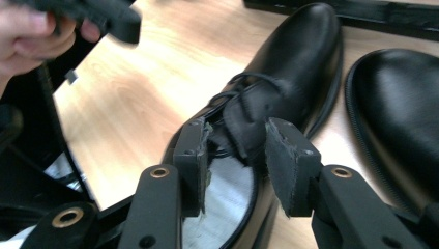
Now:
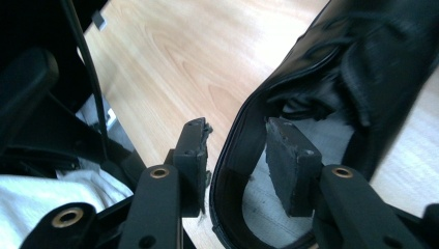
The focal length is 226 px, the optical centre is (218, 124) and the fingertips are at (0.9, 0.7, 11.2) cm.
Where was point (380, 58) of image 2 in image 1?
[259, 105]
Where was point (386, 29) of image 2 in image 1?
[265, 84]
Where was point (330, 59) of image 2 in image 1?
[221, 107]
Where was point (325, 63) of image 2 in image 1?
[217, 110]
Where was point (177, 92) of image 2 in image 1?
[135, 139]
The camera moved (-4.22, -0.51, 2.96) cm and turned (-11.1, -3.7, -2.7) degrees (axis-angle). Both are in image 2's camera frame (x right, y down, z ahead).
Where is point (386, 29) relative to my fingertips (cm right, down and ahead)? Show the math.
In image 1: (265, 84)
Lens distortion: small
Without the rotation = (265, 84) rotated by (11.1, 3.7, 2.7) degrees = (287, 38)
Parallax in x = 287 - 386 = -99 px
Pixels from centre = 287 - 218 = 69 px
Depth = (focal length × move right - pixels from centre × move ahead) / parallax = (226 × (-4.22) - 69 × 2.96) / (-99) = (-953.72 - 204.24) / (-99) = -1157.96 / (-99) = 11.7 cm
Right of the camera = (x - centre x) × depth / focal length = (386 - 218) × 11.7 / 226 = 8.7 cm
Down from the camera = (y - centre y) × depth / focal length = (29 - 124) × 11.7 / 226 = -4.9 cm
From the fingertips = (right, down, depth) - fingertips = (8.7, -4.9, 11.7) - (0.9, 0.7, 11.2) = (7.8, -5.6, 0.5) cm
Between the fingers? no
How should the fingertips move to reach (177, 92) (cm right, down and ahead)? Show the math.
In image 1: (135, 139)
Lens distortion: small
Without the rotation = (135, 139) rotated by (11.1, 3.7, 2.7) degrees = (151, 92)
Parallax in x = 151 - 177 = -26 px
Pixels from centre = 151 - 218 = -67 px
Depth = (focal length × move right - pixels from centre × move ahead) / parallax = (226 × (-4.22) - (-67) × 2.96) / (-26) = (-953.72 - (-198.32)) / (-26) = -755.4 / (-26) = 29.1 cm
Right of the camera = (x - centre x) × depth / focal length = (177 - 218) × 29.1 / 226 = -5.3 cm
Down from the camera = (y - centre y) × depth / focal length = (92 - 124) × 29.1 / 226 = -4.1 cm
From the fingertips = (right, down, depth) - fingertips = (-5.3, -4.1, 29.1) - (0.9, 0.7, 11.2) = (-6.2, -4.8, 17.9) cm
Between the fingers? no
